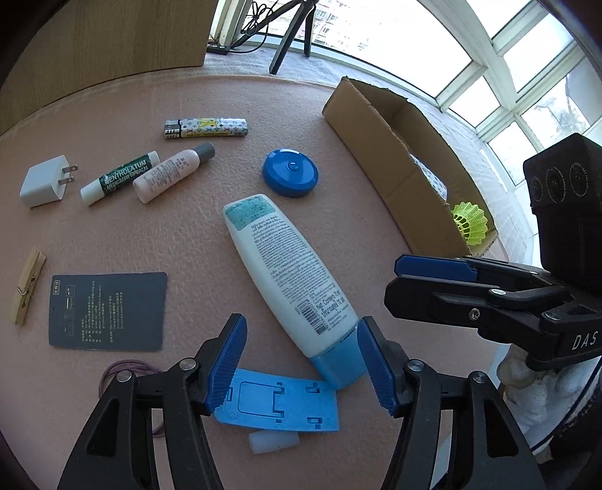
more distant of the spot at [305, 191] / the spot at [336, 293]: spot at [305, 191]
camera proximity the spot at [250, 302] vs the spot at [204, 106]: spot at [250, 302]
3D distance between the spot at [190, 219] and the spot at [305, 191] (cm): 9.7
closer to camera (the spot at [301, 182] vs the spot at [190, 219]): spot at [190, 219]
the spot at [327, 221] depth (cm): 20.0
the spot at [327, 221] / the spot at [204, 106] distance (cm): 18.7
